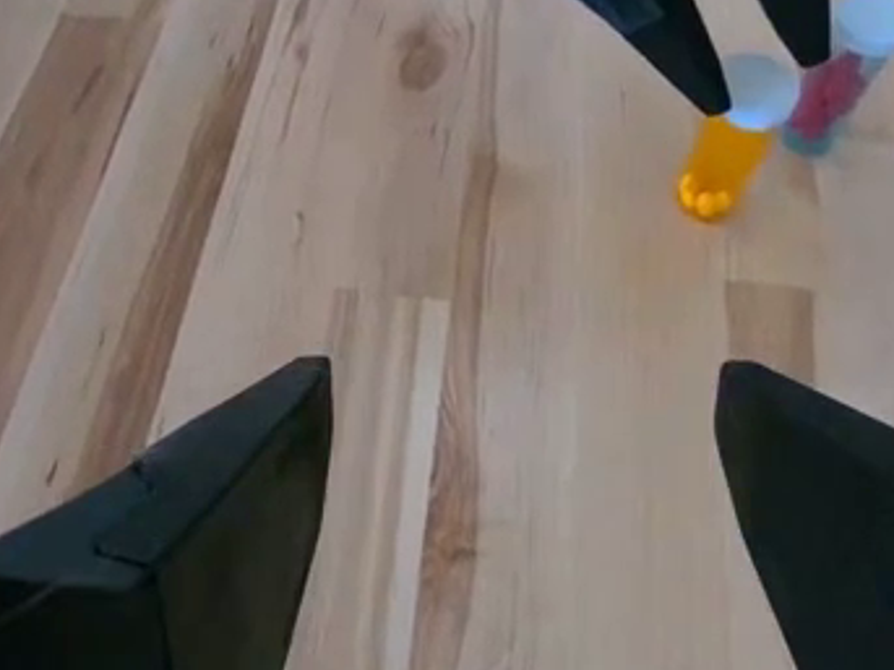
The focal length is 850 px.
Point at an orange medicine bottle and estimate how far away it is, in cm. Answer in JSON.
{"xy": [733, 139], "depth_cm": 26.6}
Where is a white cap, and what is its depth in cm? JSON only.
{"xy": [871, 14], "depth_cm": 28.1}
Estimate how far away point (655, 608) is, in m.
0.24
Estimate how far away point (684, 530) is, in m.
0.25
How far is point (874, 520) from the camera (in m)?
0.07
